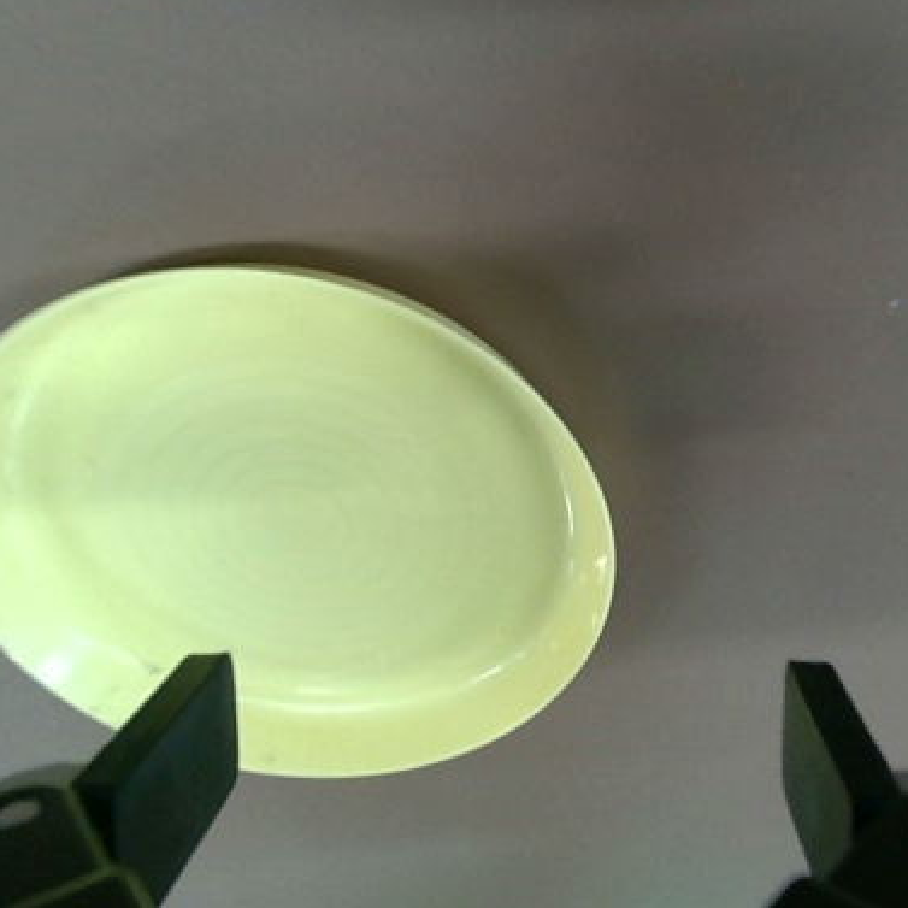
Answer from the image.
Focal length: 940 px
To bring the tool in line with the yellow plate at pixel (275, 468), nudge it left.
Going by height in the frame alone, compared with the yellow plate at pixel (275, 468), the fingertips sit lower.
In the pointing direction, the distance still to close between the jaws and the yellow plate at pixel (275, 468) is 0.10m.
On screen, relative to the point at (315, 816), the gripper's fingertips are higher.
